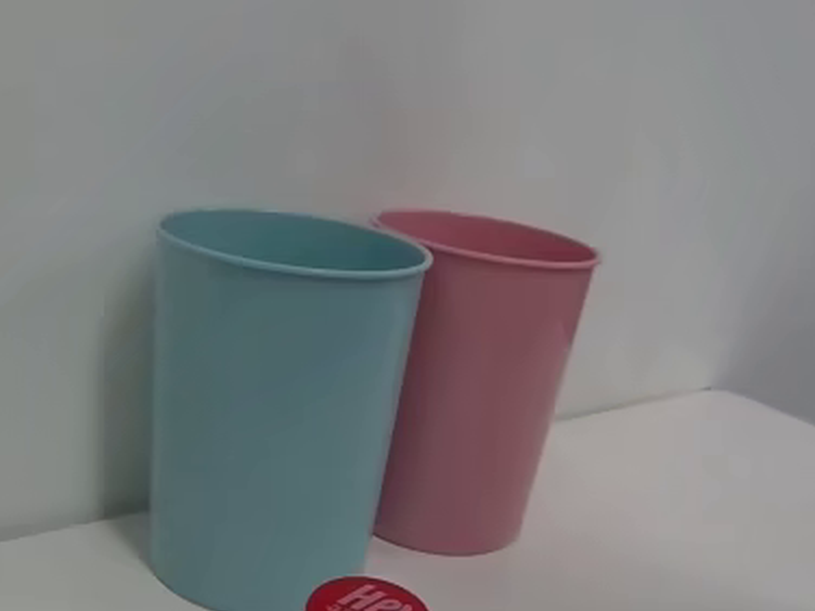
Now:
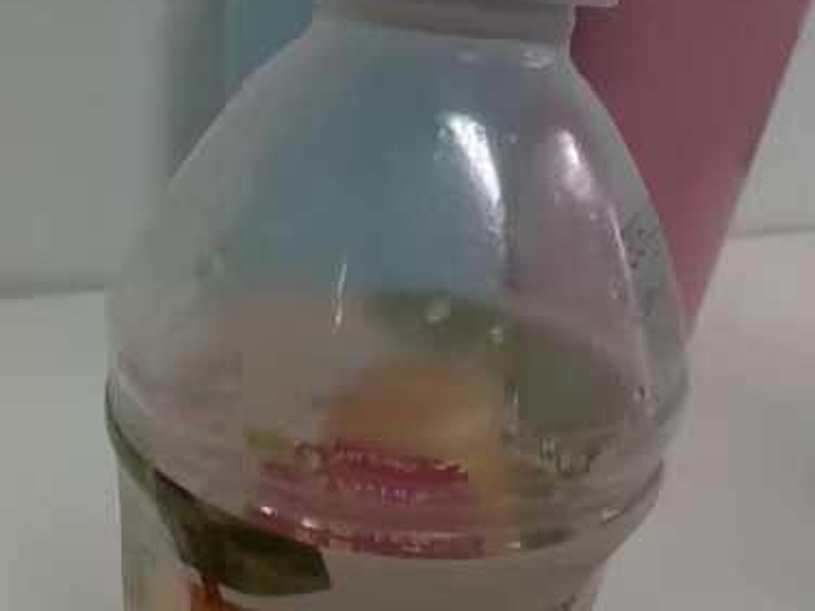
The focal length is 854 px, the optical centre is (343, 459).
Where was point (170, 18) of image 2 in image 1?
[103, 328]
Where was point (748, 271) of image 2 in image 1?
[564, 463]
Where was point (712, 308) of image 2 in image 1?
[535, 507]
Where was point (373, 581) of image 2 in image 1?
out of view
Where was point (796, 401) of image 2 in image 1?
[595, 599]
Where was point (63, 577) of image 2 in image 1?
out of view
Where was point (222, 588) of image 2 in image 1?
out of view
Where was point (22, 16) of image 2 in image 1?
out of view
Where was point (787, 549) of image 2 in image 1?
out of view
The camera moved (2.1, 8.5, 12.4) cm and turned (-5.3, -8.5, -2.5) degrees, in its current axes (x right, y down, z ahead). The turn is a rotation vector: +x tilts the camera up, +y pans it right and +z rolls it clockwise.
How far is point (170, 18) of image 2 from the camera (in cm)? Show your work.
Match in image 1: (103, 328)
Lens distortion: small
With the camera's turn undone = (103, 328) rotated by (5.3, 8.5, 2.5) degrees = (240, 243)
Disparity in y = 243 - 18 = 225 px
Pixels from centre = 243 - 459 = -216 px
Depth = (focal length * move down - pixels from centre * move ahead) / disparity = (854 * 8.5 - (-216) * 12.4) / 225 = (7259 - (-2678.4)) / 225 = 9937.4 / 225 = 44.2 cm
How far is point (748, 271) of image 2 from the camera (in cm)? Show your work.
Match in image 1: (564, 463)
Lens distortion: small
With the camera's turn undone = (564, 463) rotated by (5.3, 8.5, 2.5) degrees = (708, 395)
Disparity in y = 395 - 271 = 124 px
Pixels from centre = 395 - 459 = -64 px
Depth = (focal length * move down - pixels from centre * move ahead) / disparity = (854 * 8.5 - (-64) * 12.4) / 124 = (7259 - (-793.6)) / 124 = 8052.6 / 124 = 64.9 cm
